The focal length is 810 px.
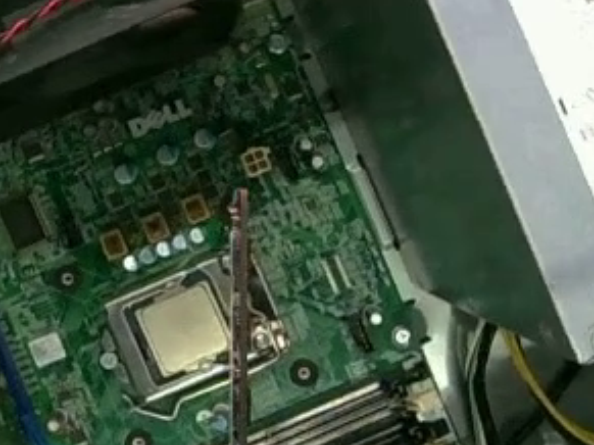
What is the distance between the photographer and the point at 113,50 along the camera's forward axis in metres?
0.23

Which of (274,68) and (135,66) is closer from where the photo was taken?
(135,66)

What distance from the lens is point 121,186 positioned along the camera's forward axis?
0.33 metres

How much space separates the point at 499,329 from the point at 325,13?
0.16 meters

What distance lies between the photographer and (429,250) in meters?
0.31

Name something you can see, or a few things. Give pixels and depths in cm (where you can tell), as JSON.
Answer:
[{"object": "grey power supply", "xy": [584, 105], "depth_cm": 20.5}, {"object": "ram", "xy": [237, 350]}]

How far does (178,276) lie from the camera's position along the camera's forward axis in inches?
13.02

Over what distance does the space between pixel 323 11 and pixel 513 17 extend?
113 mm

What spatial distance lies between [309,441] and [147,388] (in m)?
0.07

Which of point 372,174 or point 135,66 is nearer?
point 135,66

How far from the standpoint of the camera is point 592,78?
205 millimetres

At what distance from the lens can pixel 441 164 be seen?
248 mm

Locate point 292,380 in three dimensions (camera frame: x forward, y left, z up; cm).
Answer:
(34.3, 0.2, -6.6)

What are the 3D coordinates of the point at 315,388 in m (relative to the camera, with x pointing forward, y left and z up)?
(0.345, -0.007, -0.069)

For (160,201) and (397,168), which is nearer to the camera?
(397,168)

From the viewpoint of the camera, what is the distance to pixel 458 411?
357 millimetres

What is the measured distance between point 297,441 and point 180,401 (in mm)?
51

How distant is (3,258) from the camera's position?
326mm
